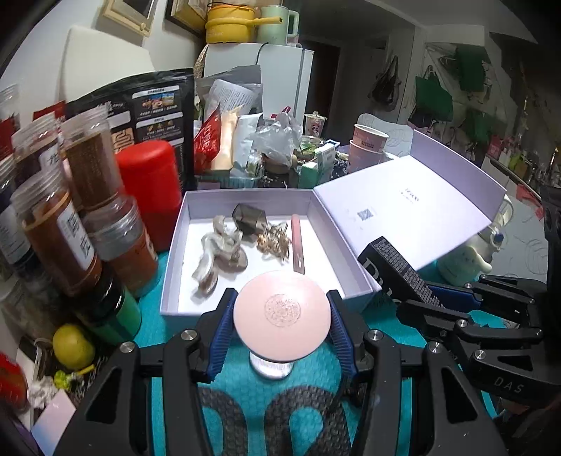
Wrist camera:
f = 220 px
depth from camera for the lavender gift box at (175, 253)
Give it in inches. approximately 9.7 in
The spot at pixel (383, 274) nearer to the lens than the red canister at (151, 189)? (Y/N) Y
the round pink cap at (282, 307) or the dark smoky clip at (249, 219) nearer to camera the round pink cap
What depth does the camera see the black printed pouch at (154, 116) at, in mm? approximately 277 mm
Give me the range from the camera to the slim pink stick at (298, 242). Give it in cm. approximately 32.9 cm
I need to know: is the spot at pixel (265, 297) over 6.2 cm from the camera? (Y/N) Y
